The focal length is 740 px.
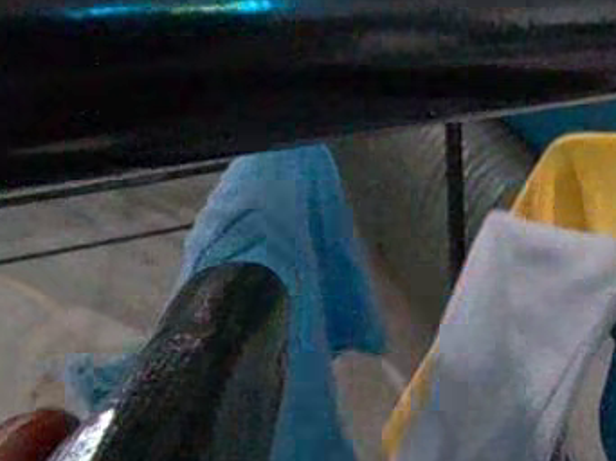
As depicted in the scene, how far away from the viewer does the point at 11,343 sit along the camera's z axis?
1.09 meters

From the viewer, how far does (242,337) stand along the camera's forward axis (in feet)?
0.27

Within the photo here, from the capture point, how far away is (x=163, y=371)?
72 millimetres

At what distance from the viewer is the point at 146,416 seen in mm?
67

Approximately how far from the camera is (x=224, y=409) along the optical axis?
0.233 feet

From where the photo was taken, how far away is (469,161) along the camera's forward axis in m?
0.81
